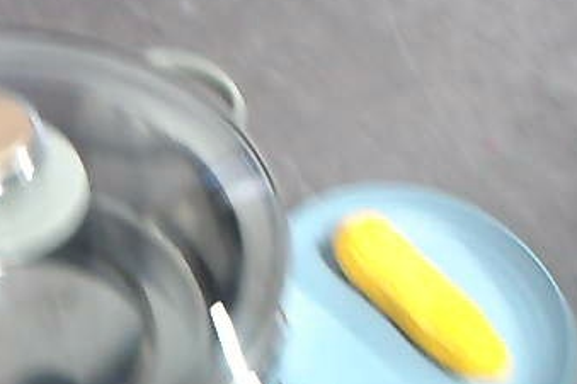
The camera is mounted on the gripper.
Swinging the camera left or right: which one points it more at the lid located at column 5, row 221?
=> left
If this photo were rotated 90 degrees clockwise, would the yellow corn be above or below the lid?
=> below
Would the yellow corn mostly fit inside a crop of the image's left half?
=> no
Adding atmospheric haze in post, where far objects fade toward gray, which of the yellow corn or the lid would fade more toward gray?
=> the yellow corn
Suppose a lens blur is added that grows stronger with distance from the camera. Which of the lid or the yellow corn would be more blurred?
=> the yellow corn
